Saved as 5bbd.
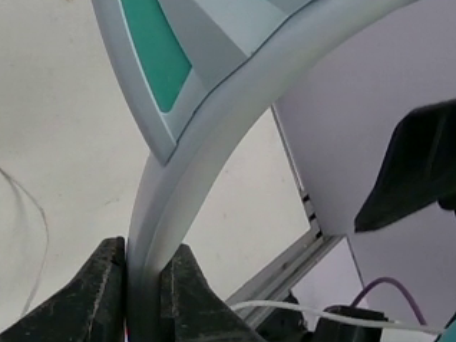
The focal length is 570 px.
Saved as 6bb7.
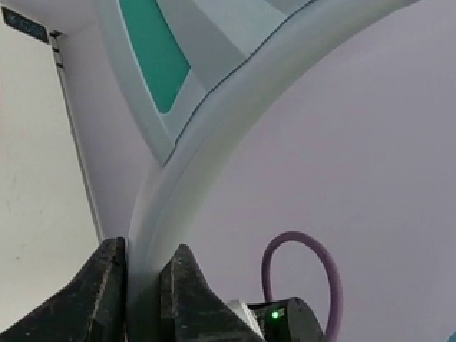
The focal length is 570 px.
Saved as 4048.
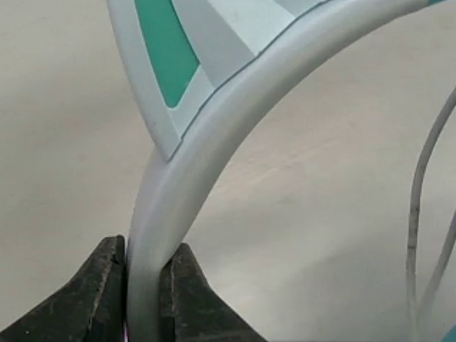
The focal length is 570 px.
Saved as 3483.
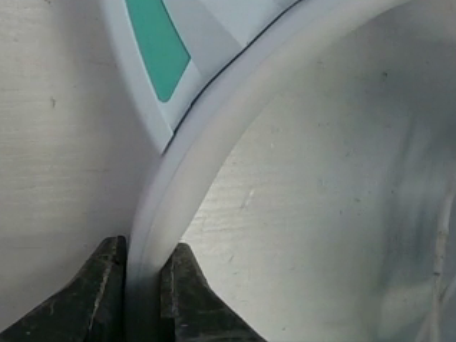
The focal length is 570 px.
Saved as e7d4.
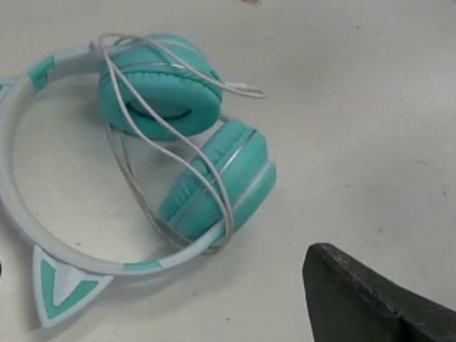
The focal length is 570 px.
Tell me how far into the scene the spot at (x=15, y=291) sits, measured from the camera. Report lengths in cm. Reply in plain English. It's about 34.0 centimeters away.
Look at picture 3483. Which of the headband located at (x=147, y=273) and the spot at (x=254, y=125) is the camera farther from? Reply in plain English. The spot at (x=254, y=125), it's more distant.
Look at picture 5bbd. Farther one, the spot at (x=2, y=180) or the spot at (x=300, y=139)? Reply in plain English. The spot at (x=300, y=139), by depth.
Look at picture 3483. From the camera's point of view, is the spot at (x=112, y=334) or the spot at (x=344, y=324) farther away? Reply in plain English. The spot at (x=344, y=324), it's more distant.
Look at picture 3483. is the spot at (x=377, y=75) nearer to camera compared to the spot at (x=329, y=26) no
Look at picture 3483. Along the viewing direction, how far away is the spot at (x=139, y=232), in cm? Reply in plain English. Looks like 12.2 centimeters.
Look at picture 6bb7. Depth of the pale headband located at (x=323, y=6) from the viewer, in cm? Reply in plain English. Somewhere near 10.4 centimeters.
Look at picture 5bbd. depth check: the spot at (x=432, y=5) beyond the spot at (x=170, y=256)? yes
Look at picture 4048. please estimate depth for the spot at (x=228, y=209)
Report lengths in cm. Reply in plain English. 30.6 centimeters from the camera.
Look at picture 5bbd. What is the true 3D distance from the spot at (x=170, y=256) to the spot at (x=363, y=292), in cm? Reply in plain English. ~80.2 centimeters
